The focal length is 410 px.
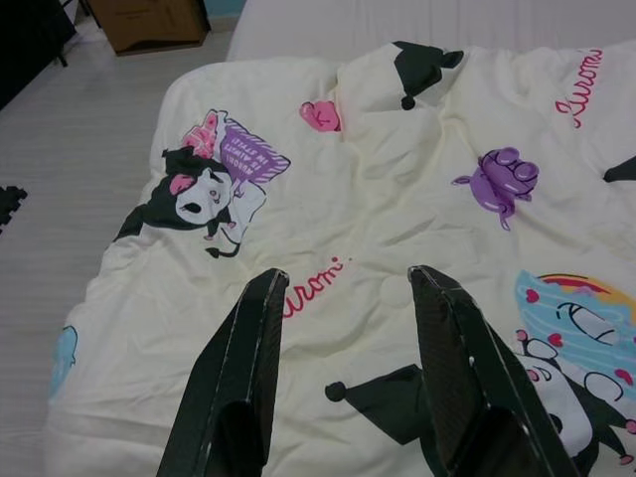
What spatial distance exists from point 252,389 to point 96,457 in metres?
0.42

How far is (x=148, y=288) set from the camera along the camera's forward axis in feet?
1.61

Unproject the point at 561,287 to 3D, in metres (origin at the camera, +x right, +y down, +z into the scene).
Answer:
(0.249, 0.048, 0.421)

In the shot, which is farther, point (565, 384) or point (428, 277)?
point (565, 384)

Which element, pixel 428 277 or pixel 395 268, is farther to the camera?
pixel 395 268

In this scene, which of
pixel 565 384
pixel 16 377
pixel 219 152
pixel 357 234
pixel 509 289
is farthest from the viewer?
pixel 16 377

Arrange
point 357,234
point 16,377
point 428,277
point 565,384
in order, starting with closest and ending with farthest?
point 428,277 < point 565,384 < point 357,234 < point 16,377

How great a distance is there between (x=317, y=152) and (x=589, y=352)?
0.39 meters

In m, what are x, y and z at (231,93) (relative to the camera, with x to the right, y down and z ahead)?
(-0.145, -0.236, 0.646)

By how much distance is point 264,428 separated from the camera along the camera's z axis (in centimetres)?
7.7

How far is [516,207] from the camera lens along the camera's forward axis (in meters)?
0.49

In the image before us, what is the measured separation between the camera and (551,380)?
355 mm

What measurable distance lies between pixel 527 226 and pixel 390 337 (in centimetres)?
21.4

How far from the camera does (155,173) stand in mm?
612

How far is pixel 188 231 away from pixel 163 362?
170 millimetres

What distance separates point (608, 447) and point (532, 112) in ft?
1.38

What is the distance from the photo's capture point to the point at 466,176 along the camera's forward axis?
1.709ft

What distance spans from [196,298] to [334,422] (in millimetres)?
211

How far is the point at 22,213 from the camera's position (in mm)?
1238

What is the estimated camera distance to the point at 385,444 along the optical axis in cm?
35.7

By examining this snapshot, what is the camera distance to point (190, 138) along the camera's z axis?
611mm

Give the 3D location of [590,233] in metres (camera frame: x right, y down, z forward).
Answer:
(0.300, -0.010, 0.453)

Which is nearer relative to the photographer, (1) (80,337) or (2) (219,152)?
(1) (80,337)
